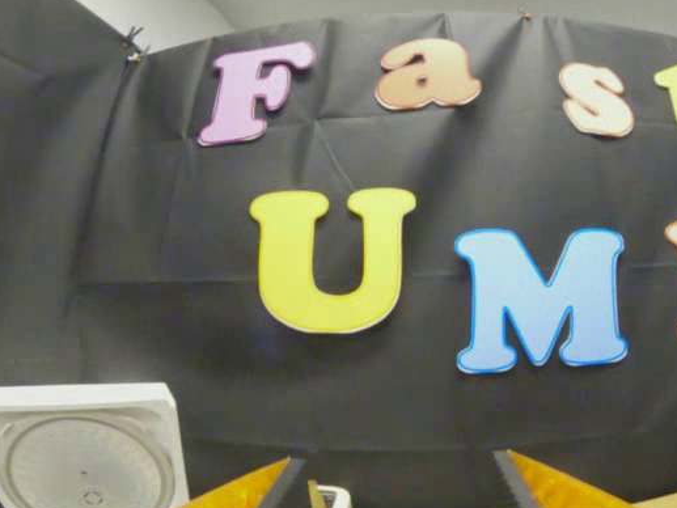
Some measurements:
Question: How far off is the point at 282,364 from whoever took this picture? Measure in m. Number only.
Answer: 0.859

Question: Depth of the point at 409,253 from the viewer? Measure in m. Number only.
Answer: 0.851

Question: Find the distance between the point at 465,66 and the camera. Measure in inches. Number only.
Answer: 36.0

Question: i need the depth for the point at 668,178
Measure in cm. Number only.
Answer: 73.5

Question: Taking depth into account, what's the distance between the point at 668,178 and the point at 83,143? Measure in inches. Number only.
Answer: 60.0

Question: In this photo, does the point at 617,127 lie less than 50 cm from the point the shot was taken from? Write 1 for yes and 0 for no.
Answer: 0

